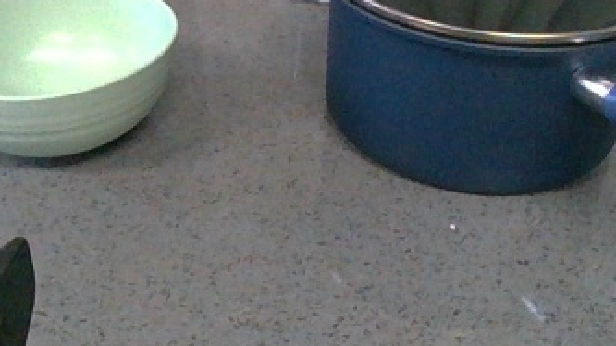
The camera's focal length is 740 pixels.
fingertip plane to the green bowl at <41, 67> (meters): 0.308
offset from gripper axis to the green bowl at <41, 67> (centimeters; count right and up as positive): -13.9, -13.4
